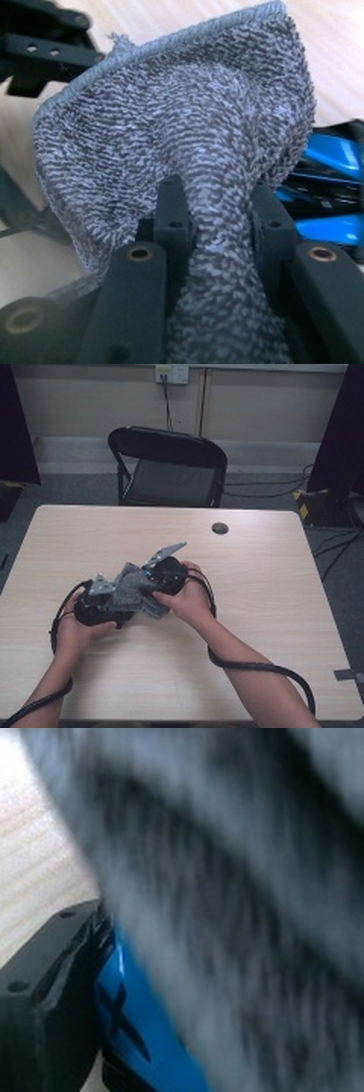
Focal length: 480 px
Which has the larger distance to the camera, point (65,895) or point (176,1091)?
Point (65,895).
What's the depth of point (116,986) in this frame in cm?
7.6 cm.
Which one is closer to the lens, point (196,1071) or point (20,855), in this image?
Point (196,1071).
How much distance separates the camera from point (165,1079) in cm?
7.4 cm.
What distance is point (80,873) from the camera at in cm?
12.6 cm.
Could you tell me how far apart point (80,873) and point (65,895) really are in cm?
0.7 cm.
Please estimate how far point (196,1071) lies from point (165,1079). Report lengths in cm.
0.5 cm.
